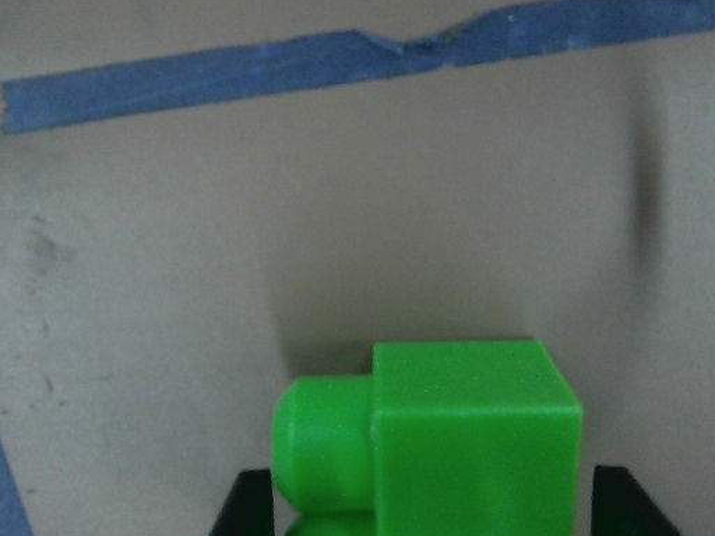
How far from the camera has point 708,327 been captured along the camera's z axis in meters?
0.144

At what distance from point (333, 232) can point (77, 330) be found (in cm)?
6.1

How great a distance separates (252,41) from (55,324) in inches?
2.99

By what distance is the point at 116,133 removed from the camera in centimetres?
13.4

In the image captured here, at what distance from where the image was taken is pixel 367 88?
0.130 meters

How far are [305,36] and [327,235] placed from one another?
0.132 ft

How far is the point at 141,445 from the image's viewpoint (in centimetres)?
15.6

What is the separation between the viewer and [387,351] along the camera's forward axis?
141 millimetres

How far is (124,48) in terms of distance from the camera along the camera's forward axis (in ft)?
0.421

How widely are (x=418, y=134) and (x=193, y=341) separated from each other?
0.067m

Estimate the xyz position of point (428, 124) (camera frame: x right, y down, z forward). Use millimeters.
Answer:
(14, -29, 132)

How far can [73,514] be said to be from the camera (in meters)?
0.162

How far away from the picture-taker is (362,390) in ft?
0.423

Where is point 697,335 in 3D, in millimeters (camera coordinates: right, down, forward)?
(77, 15, 145)

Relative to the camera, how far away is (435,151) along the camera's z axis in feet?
0.438

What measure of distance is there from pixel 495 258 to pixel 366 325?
3.2 cm

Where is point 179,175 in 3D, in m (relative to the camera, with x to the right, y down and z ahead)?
(-0.037, -0.019, 0.136)

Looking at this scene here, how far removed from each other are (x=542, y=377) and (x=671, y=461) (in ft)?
0.181
